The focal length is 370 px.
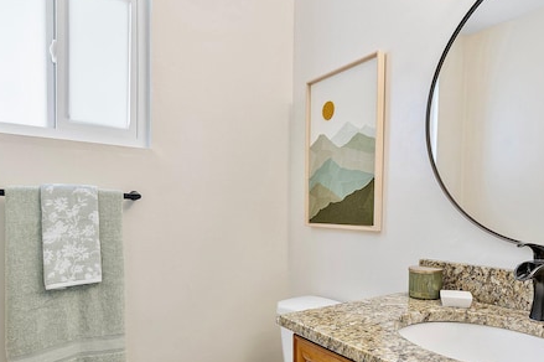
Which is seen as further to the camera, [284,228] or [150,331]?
[284,228]

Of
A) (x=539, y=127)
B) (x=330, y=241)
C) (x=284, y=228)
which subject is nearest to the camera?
(x=539, y=127)

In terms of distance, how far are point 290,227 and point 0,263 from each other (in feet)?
3.86

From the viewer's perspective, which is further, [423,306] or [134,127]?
[134,127]

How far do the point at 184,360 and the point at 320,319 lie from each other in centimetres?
105

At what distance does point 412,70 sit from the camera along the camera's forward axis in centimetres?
131

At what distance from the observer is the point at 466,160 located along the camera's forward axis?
1.10 m

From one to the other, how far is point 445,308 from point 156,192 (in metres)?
1.23

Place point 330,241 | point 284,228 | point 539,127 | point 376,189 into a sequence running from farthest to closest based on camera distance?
1. point 284,228
2. point 330,241
3. point 376,189
4. point 539,127

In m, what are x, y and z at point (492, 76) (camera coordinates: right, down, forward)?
(0.66, -0.31, 1.05)

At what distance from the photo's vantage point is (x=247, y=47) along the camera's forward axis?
1.90 m

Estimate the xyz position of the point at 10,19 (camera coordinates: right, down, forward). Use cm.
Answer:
(-93, -58, 153)

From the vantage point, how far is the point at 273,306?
6.27 ft

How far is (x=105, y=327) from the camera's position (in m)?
1.47

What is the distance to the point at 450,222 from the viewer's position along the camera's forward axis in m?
1.14

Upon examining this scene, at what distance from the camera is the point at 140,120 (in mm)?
1702

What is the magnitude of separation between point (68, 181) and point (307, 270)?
1.07 m

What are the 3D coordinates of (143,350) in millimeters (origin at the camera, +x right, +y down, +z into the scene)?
(-532, 715, 1589)

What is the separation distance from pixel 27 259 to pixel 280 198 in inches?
42.4

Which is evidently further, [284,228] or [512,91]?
[284,228]

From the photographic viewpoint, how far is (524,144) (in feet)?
3.13

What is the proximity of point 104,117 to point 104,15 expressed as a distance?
1.36 ft

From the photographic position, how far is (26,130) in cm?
149
